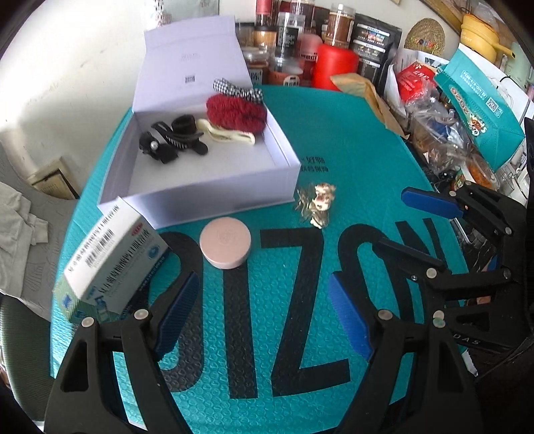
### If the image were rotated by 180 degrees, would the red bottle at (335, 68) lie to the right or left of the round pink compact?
left

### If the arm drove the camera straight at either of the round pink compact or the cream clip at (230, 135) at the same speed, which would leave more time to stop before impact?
the cream clip

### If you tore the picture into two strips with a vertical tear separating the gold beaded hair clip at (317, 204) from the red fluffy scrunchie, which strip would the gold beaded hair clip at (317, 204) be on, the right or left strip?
right

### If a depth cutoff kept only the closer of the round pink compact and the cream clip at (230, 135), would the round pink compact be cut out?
no

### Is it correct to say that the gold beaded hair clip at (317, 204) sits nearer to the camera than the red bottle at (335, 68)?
yes

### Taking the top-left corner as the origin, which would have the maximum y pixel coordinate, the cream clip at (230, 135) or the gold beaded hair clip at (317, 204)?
the gold beaded hair clip

